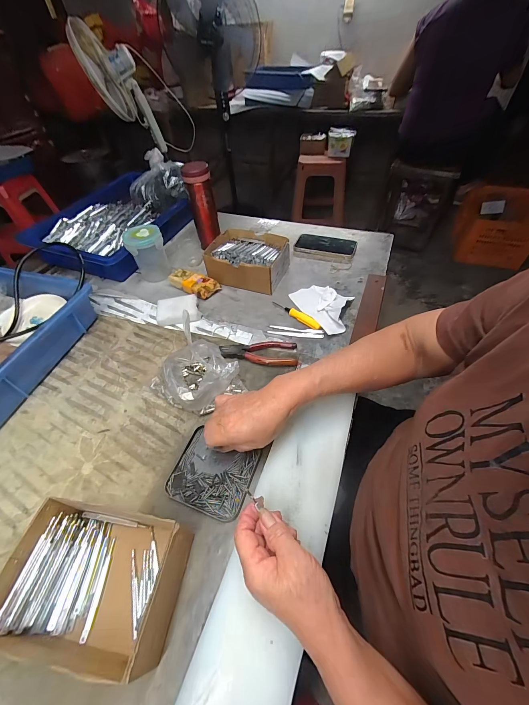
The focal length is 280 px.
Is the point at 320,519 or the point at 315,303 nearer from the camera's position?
the point at 320,519

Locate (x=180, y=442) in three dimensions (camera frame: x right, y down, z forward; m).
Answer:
(-0.119, 0.129, 0.401)

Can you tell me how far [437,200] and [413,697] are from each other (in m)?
2.11

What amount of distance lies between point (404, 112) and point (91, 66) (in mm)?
1457

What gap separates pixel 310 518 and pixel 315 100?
1.81m

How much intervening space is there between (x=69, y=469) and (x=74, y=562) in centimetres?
12.3

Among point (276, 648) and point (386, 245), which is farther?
point (386, 245)

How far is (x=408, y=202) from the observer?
1724 mm

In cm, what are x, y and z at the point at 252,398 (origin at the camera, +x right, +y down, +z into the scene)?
(-1.5, 5.7, 34.5)

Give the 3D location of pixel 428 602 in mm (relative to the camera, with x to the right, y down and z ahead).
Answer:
(120, 183, 207)

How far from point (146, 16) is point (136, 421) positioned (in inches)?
83.89

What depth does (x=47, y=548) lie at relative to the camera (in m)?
0.29

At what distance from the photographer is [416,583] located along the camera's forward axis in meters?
0.22

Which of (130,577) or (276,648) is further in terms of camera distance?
(130,577)

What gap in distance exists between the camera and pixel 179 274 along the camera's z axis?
2.019 ft

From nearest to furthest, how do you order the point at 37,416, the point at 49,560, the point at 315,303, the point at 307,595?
1. the point at 307,595
2. the point at 49,560
3. the point at 37,416
4. the point at 315,303

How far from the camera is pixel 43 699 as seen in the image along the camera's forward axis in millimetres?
252

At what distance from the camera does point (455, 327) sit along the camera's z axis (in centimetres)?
29.1

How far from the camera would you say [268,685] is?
244mm

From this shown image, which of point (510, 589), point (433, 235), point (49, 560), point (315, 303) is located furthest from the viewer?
point (433, 235)

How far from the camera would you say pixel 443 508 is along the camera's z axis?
21.9 centimetres

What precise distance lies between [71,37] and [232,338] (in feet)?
5.44

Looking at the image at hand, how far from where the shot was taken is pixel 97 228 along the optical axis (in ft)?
2.14
